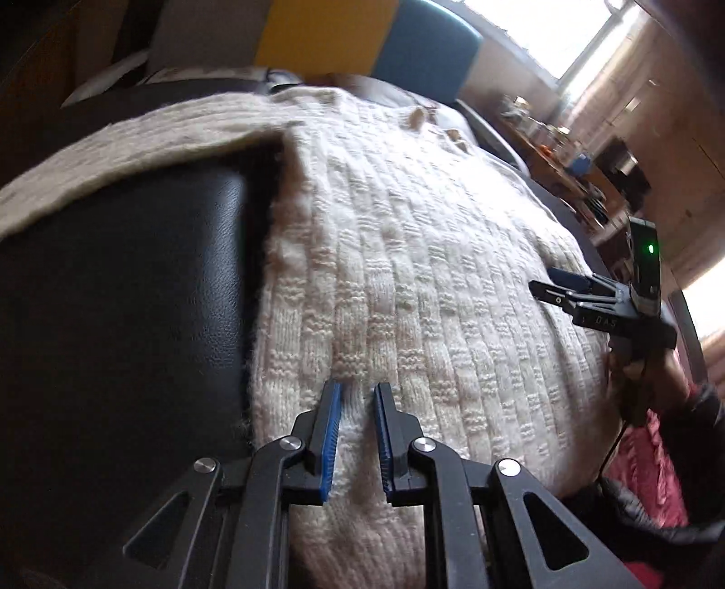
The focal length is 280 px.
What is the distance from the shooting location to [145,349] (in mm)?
104

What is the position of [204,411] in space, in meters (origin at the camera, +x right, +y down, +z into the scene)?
(-0.066, 0.041, 0.104)

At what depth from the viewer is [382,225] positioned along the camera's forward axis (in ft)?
0.552

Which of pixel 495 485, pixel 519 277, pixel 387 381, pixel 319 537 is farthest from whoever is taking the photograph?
pixel 519 277

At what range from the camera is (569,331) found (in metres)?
0.195

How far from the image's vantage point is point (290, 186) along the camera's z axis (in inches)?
6.23

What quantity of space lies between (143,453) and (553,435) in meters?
0.240

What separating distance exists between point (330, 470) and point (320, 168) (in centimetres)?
17.8

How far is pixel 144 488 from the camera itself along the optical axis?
7.8 centimetres

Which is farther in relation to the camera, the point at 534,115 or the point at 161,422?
the point at 534,115

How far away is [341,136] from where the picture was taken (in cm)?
21.5

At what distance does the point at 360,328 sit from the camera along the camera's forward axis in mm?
132

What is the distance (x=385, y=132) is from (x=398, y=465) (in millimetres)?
311

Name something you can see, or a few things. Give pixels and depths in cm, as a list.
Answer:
- cluttered shelf (566, 150): 102.5 cm

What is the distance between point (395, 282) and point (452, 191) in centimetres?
15.2

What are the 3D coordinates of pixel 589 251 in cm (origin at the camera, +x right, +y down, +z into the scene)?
(59.4, -16.8, 51.4)

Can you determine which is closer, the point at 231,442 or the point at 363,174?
the point at 231,442

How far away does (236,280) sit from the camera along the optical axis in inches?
5.32
